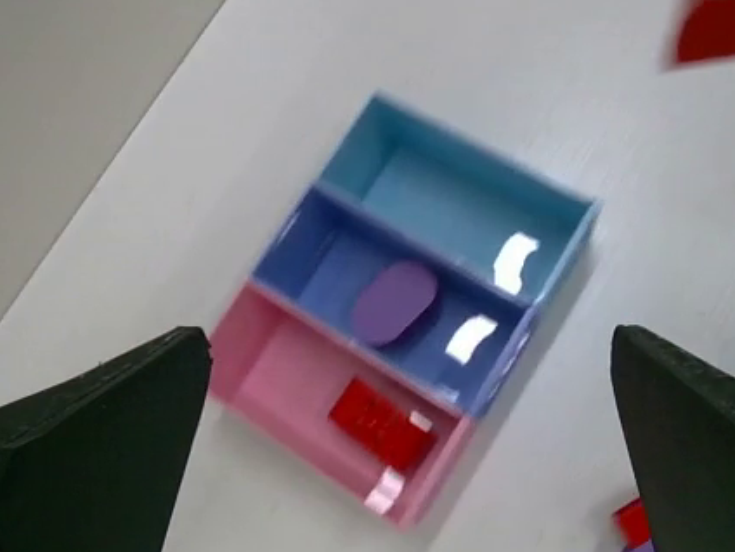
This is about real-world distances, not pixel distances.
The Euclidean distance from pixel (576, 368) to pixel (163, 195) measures 35 centimeters.
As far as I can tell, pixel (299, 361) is 49 centimeters from the camera.
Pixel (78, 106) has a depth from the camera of 52 centimeters.
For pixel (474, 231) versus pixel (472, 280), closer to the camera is pixel (472, 280).
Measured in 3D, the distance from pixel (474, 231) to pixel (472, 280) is 8 centimeters.
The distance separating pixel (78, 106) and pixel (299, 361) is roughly 25 centimeters.
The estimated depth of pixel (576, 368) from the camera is 44 centimeters.
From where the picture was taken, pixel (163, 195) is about 56 centimeters away.
